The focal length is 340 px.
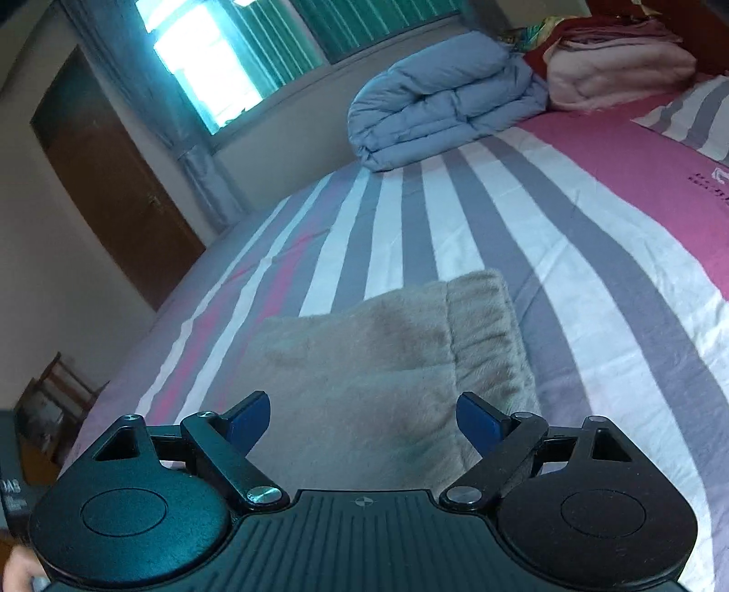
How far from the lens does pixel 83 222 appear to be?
1670 mm

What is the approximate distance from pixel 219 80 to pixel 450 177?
5.244 ft

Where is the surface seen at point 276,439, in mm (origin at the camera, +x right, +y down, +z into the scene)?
(-85, 116, 295)

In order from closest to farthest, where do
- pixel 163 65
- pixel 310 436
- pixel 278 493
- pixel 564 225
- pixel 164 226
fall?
pixel 278 493 → pixel 310 436 → pixel 564 225 → pixel 163 65 → pixel 164 226

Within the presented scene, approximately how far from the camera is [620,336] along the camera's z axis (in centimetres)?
21.2

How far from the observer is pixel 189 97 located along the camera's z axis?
1.402 m

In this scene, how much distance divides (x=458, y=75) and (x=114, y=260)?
237.5 centimetres

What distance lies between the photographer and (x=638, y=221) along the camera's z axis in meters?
0.284

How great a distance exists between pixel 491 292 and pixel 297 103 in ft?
5.236

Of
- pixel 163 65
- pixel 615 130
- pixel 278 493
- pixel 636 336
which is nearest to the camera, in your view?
pixel 278 493

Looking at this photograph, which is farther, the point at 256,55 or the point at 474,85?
the point at 256,55

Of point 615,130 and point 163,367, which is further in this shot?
point 163,367

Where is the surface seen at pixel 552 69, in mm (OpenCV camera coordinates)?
(448, -597, 560)

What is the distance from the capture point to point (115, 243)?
1.810 meters

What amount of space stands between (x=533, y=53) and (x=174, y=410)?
1098mm

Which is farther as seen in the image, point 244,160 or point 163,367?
point 244,160

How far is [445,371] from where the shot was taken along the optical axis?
0.235m

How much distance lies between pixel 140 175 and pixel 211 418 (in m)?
2.127

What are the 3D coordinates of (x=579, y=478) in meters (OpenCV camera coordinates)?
(0.045, 0.034, 0.055)

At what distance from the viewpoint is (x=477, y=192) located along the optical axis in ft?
1.696

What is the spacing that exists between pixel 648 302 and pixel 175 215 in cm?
212.6

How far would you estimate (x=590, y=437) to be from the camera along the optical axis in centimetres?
7.1

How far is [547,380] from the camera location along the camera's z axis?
226 millimetres
